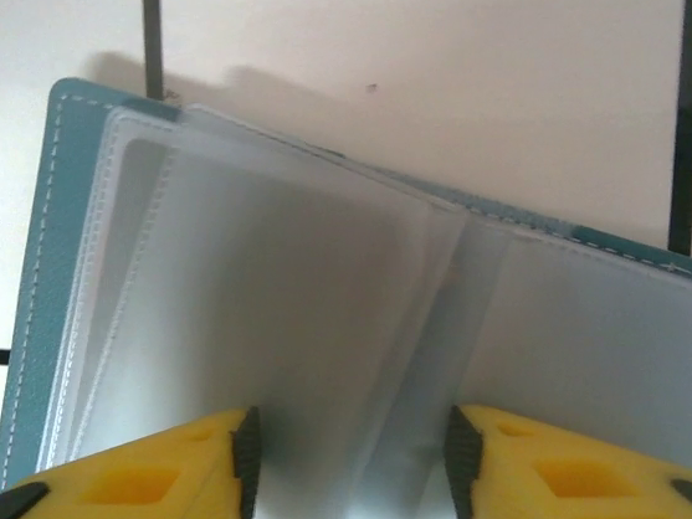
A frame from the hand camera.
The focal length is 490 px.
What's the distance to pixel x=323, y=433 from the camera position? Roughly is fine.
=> The photo places pixel x=323, y=433 at a depth of 10 cm.
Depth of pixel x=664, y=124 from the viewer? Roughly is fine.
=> In camera coordinates, pixel x=664, y=124 has a depth of 8 cm.
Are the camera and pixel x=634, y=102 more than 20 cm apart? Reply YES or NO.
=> NO
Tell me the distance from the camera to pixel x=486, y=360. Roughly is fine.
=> Pixel x=486, y=360 is at a depth of 9 cm.
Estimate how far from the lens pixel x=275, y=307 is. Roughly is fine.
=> The camera sees pixel x=275, y=307 at a depth of 10 cm.
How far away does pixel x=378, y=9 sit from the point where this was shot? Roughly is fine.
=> From the viewpoint of this photo, pixel x=378, y=9 is 9 cm away.
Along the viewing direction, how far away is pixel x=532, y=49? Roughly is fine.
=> From the viewpoint of this photo, pixel x=532, y=49 is 9 cm away.
